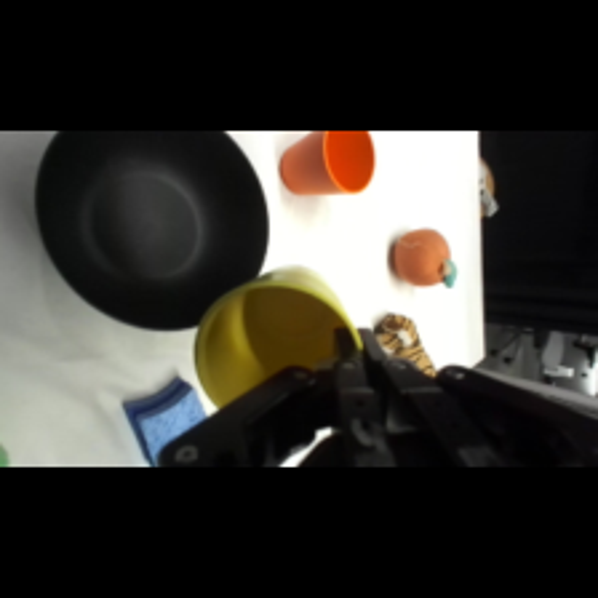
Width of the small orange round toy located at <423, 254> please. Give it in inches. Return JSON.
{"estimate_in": 3.4}
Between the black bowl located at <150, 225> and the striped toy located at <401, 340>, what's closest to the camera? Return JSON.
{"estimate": "black bowl"}
